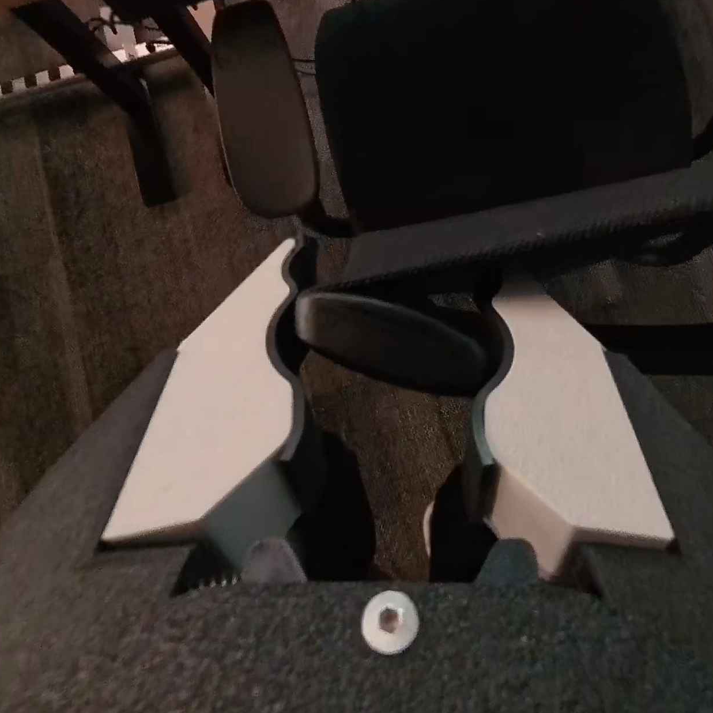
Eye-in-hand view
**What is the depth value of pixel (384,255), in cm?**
About 10.8 cm

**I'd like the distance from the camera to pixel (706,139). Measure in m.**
About 0.605 m

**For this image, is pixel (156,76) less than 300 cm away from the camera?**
Yes

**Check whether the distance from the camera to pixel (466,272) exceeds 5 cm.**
Yes

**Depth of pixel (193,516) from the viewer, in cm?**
About 6.9 cm

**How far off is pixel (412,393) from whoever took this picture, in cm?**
About 106.9 cm

